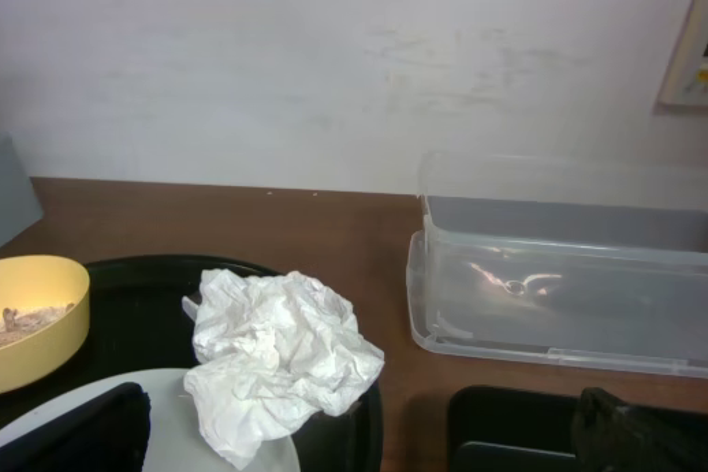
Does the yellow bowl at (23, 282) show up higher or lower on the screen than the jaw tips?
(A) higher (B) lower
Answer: (A) higher
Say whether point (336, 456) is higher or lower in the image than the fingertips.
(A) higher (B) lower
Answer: (B) lower
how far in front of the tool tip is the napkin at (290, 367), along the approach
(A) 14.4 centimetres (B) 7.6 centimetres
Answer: (A) 14.4 centimetres
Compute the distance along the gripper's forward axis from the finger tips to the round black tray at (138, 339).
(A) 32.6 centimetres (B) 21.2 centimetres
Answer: (B) 21.2 centimetres
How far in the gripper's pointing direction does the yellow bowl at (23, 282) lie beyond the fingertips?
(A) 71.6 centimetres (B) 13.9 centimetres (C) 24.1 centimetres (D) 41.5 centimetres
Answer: (C) 24.1 centimetres
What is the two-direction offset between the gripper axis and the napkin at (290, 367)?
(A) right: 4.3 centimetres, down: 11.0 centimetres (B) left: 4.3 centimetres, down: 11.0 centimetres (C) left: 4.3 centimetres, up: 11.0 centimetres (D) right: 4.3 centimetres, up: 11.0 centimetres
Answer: (B) left: 4.3 centimetres, down: 11.0 centimetres
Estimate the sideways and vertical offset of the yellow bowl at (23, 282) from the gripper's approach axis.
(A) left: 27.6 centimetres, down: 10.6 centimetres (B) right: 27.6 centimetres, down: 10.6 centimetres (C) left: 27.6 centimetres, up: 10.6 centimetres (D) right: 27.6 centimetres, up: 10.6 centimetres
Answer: (A) left: 27.6 centimetres, down: 10.6 centimetres
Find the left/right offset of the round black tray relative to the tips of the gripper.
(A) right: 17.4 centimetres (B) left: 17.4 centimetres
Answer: (B) left: 17.4 centimetres
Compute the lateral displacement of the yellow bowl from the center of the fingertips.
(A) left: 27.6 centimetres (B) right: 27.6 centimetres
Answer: (A) left: 27.6 centimetres
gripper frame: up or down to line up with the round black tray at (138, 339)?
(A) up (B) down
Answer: (B) down
